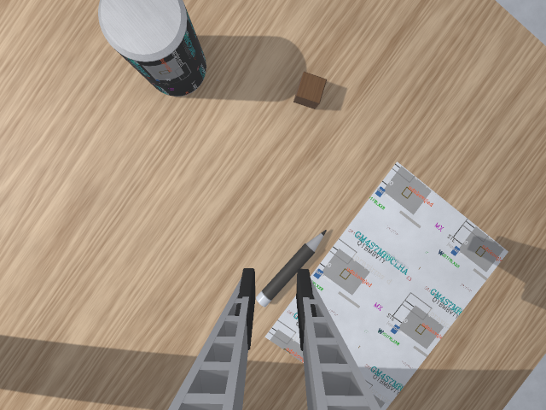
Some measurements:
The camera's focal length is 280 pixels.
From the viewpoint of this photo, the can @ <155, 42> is 0.240 m away.
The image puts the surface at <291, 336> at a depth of 0.386 m.
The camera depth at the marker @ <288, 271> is 0.360 m.
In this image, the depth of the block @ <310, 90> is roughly 0.331 m.
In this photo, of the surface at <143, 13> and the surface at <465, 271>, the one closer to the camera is the surface at <143, 13>.
